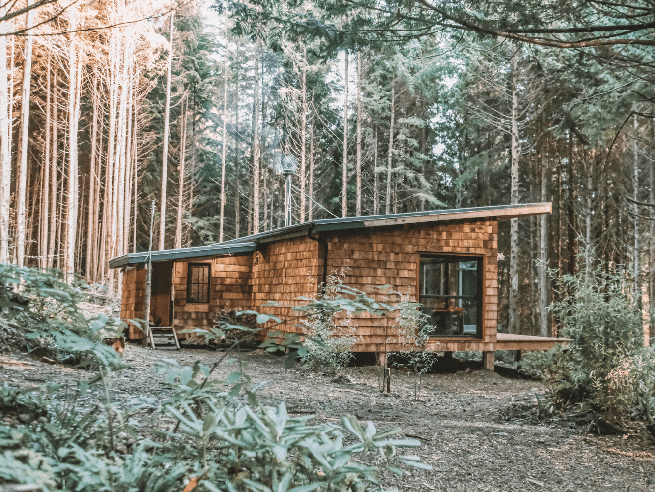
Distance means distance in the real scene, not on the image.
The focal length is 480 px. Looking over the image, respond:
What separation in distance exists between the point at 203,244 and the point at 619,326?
22.8 meters

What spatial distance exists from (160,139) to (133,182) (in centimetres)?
346

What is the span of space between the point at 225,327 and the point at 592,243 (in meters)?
19.3

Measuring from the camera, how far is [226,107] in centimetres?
2637

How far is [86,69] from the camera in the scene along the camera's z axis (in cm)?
1673

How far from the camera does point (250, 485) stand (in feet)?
5.66

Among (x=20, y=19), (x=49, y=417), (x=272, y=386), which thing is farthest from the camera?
(x=20, y=19)

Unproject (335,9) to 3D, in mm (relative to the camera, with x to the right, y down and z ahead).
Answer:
(97, -2898, 5886)

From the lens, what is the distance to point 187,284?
1245cm

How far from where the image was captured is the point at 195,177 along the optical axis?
25063 mm

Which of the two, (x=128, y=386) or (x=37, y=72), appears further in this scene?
(x=37, y=72)

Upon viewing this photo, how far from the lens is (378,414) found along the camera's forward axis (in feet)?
18.0

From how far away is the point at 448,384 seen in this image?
8.97 meters

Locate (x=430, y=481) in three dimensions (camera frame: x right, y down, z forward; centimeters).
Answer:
(71, 162, 329)

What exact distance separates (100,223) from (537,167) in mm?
19983

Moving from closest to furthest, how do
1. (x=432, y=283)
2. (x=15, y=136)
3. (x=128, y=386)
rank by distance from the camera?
(x=128, y=386), (x=432, y=283), (x=15, y=136)

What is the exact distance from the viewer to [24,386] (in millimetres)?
3839

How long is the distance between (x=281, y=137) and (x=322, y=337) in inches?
790

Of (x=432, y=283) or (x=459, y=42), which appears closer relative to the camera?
(x=459, y=42)

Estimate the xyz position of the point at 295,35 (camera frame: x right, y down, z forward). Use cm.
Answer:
(-41, -270, 614)

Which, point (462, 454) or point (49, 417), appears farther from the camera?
point (462, 454)

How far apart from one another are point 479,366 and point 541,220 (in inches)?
353

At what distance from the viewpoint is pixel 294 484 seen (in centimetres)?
204
